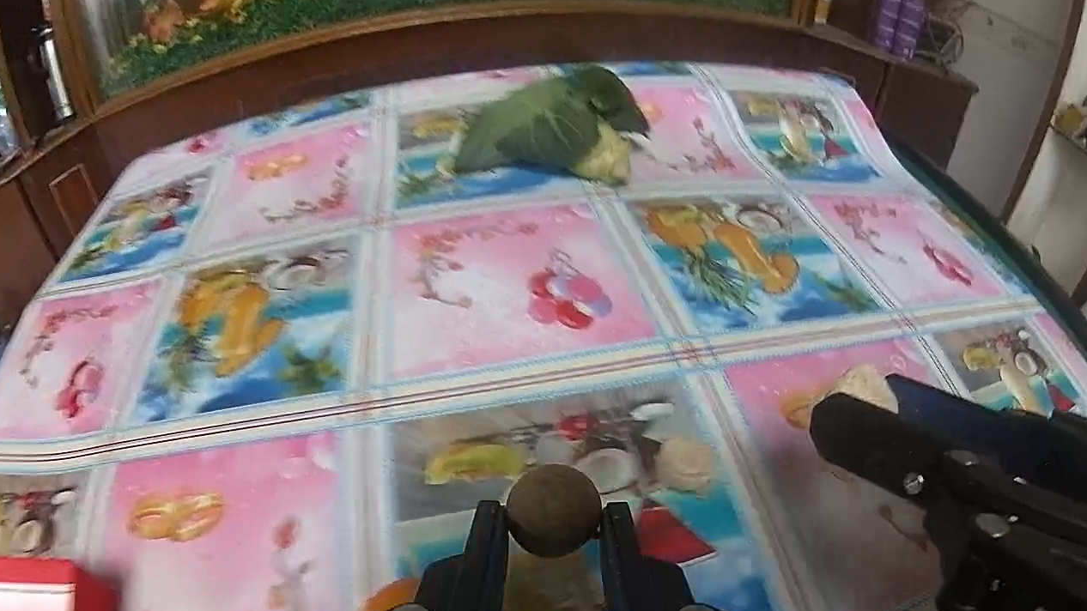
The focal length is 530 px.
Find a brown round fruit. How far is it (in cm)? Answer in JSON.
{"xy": [551, 505], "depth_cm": 11.3}
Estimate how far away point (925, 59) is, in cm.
101.1
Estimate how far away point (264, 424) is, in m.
0.210
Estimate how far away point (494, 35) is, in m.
0.951
